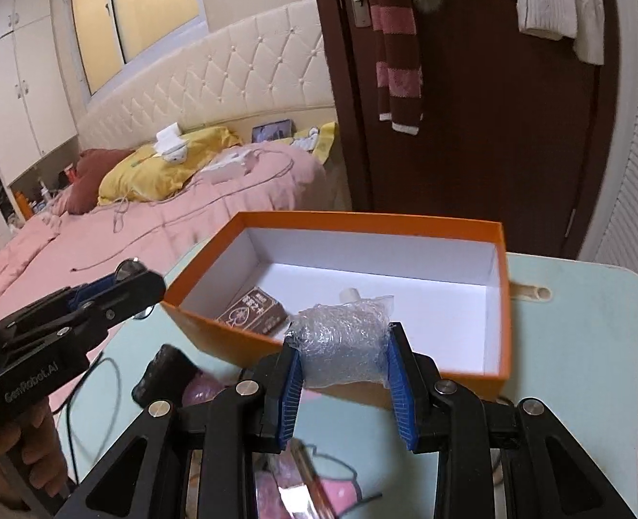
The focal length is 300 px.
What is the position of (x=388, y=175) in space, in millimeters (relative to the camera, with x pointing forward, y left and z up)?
(848, -205, 249)

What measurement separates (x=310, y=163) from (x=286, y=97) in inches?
10.35

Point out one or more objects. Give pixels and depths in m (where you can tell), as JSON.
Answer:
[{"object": "brown carton", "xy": [254, 309], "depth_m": 0.241}, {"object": "clear bottle", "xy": [309, 495]}, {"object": "light teal table", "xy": [586, 367], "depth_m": 0.141}, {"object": "pink ball", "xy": [205, 389], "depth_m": 0.196}]

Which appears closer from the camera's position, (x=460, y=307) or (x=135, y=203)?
(x=460, y=307)

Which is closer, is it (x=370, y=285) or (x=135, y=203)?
(x=370, y=285)

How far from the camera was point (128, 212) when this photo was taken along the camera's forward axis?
0.815 m

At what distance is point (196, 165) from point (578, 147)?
111.0cm

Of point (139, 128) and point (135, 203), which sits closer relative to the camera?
point (135, 203)

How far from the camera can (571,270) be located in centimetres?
20.8

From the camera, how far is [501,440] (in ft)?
0.194

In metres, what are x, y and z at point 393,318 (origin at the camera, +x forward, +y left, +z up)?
(0.229, -0.059, -0.047)

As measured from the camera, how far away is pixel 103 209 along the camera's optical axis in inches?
37.29

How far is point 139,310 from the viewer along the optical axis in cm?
13.2

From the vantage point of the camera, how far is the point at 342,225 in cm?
24.5

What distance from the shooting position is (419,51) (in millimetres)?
516

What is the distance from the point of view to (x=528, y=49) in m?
0.432

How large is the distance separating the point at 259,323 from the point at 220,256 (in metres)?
0.077

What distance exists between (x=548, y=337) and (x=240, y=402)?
219 mm
